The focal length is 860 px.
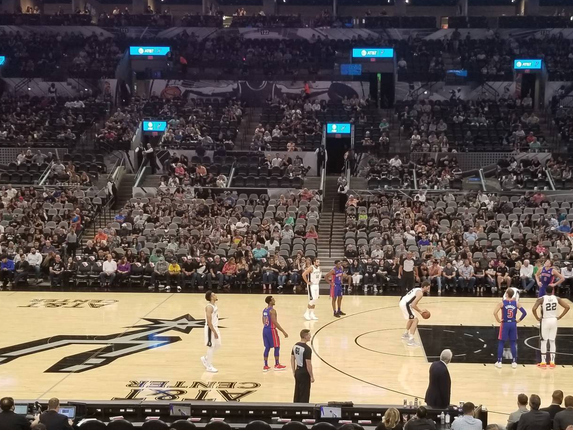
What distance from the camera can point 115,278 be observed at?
26.6m

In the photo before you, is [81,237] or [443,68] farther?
[443,68]

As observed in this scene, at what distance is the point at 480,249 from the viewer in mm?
27146

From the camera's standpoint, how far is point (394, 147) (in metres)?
36.4

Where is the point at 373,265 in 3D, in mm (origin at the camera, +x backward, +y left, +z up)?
(-26150, -2659, -1554)

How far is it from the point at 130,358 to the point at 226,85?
2483cm

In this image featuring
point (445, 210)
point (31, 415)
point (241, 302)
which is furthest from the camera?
point (445, 210)

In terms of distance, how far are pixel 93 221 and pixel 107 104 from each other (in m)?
9.80

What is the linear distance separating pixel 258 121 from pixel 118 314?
18.0m

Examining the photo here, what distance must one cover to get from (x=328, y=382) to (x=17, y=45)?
32216mm

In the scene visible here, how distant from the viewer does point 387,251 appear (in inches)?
1069

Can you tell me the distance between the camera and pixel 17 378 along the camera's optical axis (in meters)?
15.6

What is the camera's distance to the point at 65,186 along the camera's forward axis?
108 feet

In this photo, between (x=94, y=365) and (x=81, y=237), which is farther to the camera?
(x=81, y=237)

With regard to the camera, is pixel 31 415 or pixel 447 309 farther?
pixel 447 309

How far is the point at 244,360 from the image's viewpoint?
17.0 meters

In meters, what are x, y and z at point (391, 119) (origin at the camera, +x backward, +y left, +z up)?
(-38.36, -4.68, 4.19)

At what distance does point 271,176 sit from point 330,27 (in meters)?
12.4

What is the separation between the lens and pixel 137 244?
92.3ft

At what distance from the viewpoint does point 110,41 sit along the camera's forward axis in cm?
4242

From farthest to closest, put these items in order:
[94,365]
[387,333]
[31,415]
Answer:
[387,333]
[94,365]
[31,415]

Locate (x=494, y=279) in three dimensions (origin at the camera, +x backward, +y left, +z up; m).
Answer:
(-25.44, -6.27, -1.94)

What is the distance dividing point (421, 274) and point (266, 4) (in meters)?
22.9
